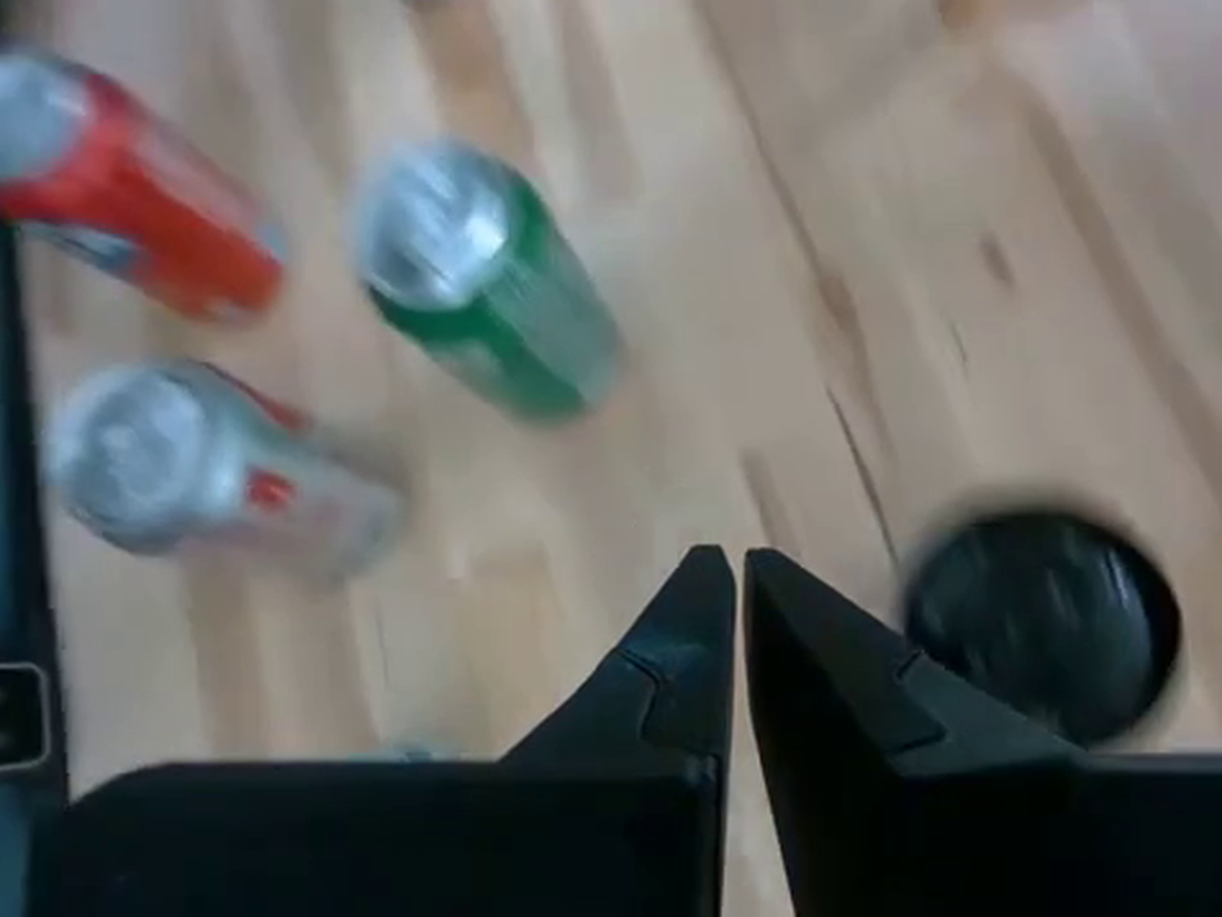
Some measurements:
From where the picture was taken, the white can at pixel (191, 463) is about 251mm away.
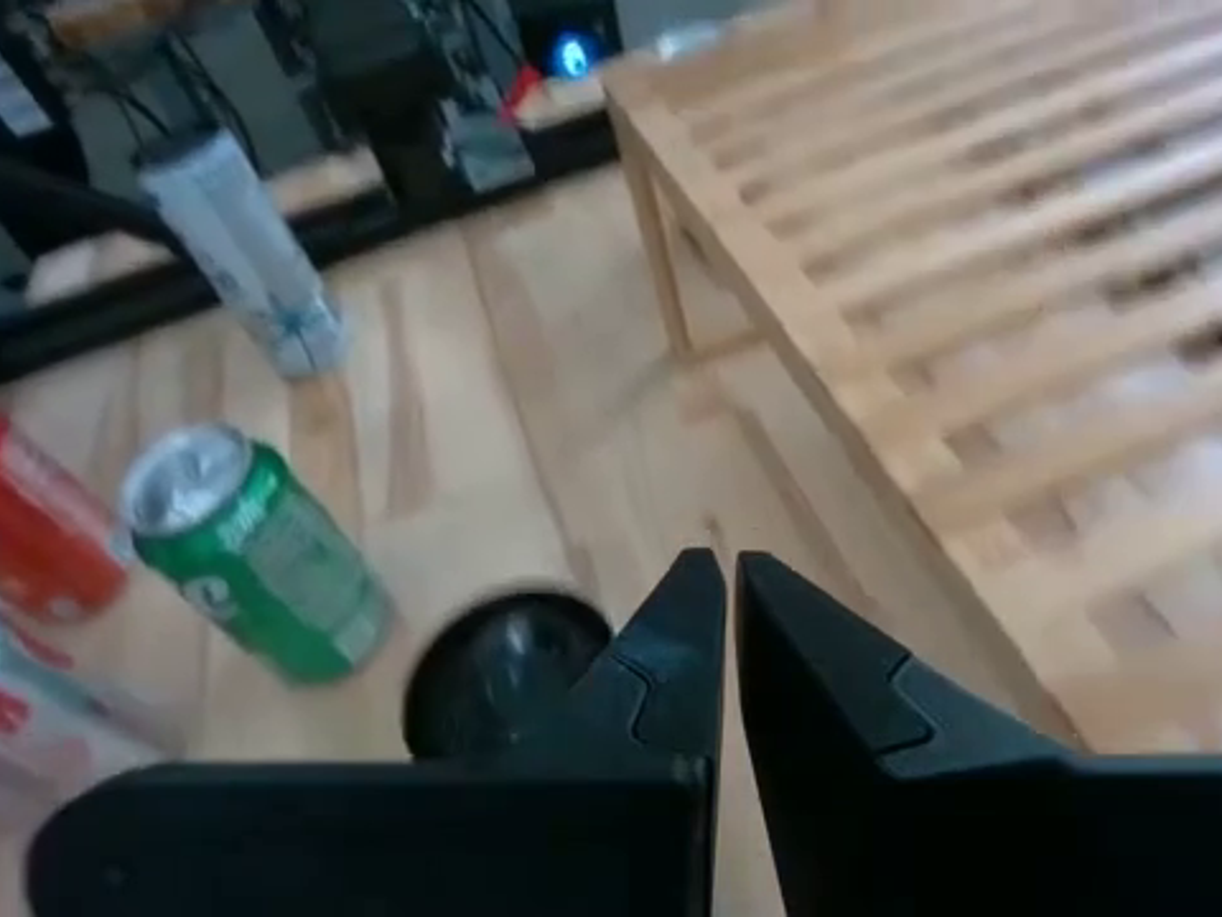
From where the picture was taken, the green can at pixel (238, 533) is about 313mm away.
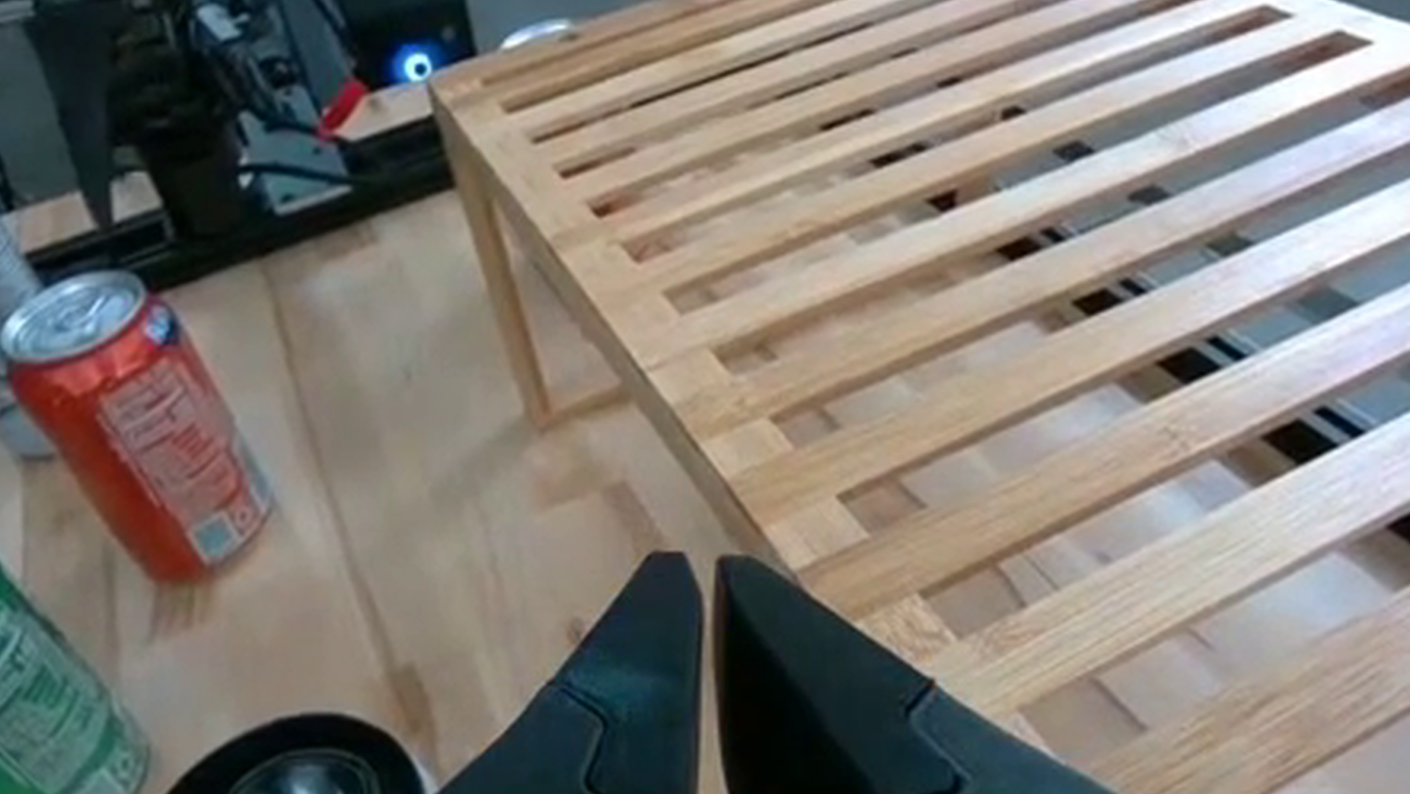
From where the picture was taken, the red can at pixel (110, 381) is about 382mm away.
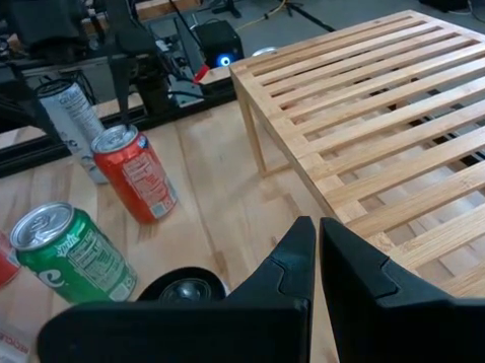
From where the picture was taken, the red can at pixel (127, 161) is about 382mm away.
